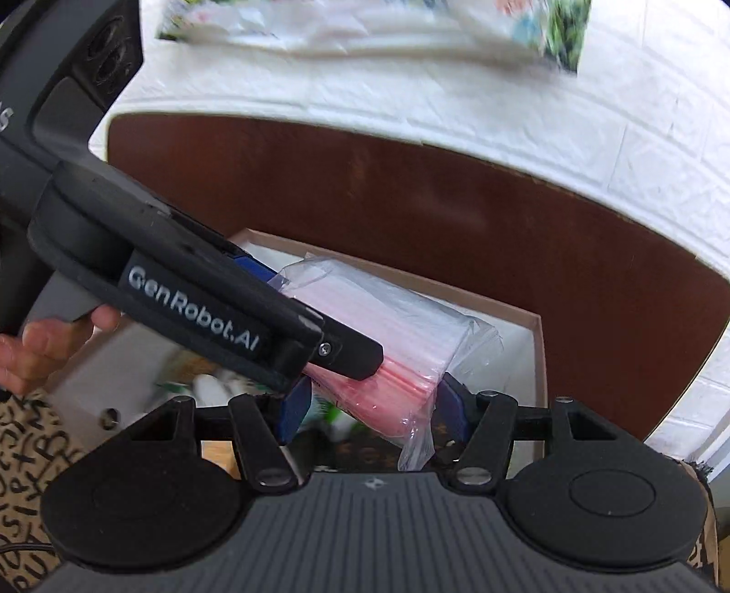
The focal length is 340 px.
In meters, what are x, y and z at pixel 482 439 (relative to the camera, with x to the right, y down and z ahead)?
(0.024, 0.032, 0.069)

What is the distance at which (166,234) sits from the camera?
0.066m

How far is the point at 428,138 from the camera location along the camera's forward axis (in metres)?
0.284

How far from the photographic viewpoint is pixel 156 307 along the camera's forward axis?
0.064m

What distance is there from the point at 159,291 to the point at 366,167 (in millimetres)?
248

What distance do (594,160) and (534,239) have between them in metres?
0.101

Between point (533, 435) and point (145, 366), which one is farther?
point (145, 366)

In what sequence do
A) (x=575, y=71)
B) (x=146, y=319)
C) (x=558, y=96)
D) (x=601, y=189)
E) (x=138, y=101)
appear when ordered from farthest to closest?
(x=138, y=101)
(x=601, y=189)
(x=558, y=96)
(x=575, y=71)
(x=146, y=319)

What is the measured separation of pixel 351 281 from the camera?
0.565 feet

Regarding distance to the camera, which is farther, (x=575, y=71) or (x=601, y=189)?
(x=601, y=189)

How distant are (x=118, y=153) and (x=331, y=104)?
0.365 m

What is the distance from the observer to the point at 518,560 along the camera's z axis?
35 mm

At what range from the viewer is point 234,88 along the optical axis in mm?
308

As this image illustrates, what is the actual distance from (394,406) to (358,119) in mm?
269

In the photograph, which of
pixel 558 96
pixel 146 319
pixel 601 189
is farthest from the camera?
pixel 601 189

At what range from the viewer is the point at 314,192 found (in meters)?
0.308

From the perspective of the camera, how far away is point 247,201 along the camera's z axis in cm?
33.8

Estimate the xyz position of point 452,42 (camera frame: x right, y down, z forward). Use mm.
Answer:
(64, -206, 217)

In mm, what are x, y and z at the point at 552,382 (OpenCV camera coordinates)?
(182, 89, 306)

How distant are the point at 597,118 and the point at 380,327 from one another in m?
0.269

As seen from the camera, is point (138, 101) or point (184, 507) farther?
point (138, 101)

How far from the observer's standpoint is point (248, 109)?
314 mm

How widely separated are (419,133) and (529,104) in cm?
10.6
